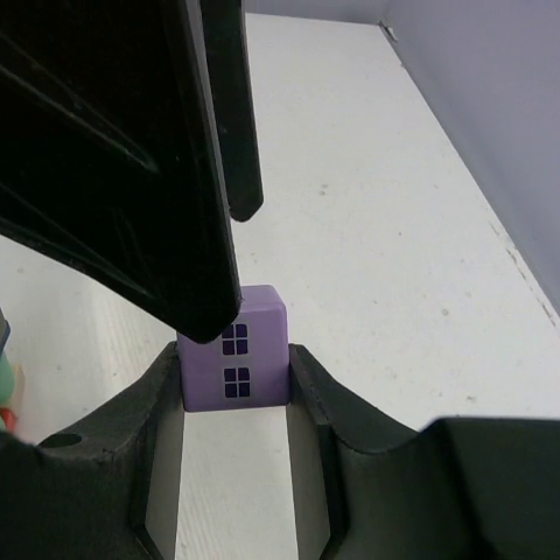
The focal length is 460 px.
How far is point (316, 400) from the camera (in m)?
0.094
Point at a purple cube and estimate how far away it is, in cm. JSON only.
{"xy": [238, 370], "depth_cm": 12.7}
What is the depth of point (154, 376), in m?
0.111
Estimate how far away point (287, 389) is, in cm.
13.0
